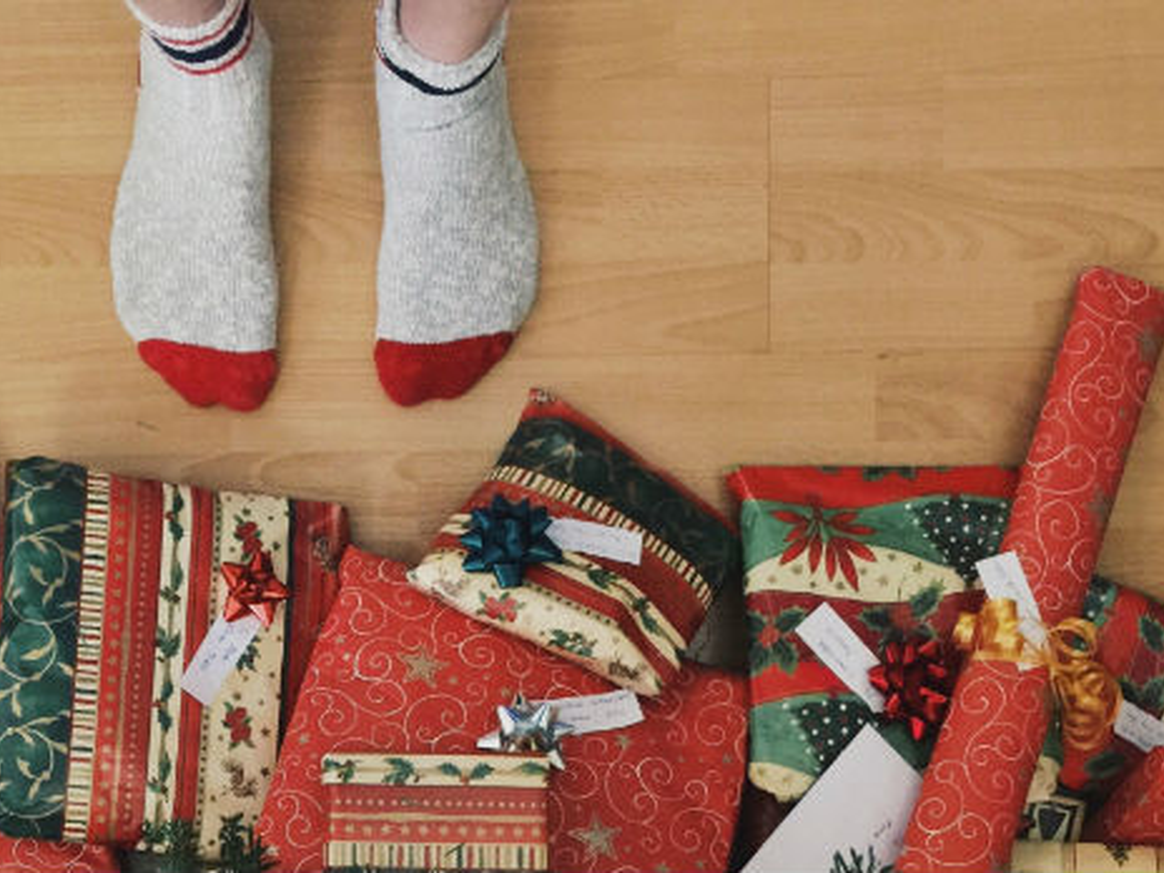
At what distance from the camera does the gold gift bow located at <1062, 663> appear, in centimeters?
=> 121.5cm
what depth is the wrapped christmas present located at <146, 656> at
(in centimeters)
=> 122.9cm
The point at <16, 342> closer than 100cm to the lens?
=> No
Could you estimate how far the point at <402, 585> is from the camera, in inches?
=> 48.9in
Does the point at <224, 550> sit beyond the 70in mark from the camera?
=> No
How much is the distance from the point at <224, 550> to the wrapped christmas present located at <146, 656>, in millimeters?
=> 89mm
